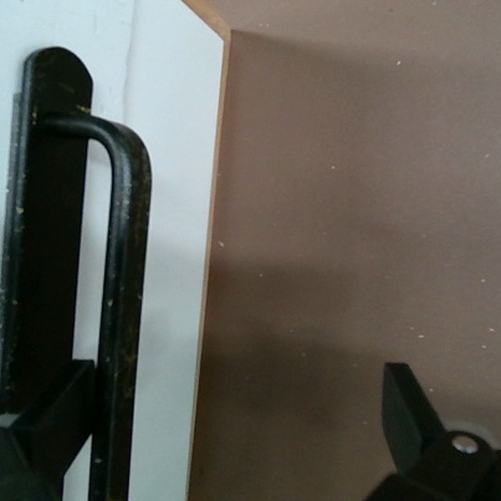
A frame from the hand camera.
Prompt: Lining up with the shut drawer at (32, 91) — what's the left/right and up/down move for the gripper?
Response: 60 mm left, 98 mm up

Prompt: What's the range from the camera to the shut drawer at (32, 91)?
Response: 140 mm

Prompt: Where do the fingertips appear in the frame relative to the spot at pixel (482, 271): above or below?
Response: below

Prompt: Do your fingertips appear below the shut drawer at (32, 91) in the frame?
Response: yes

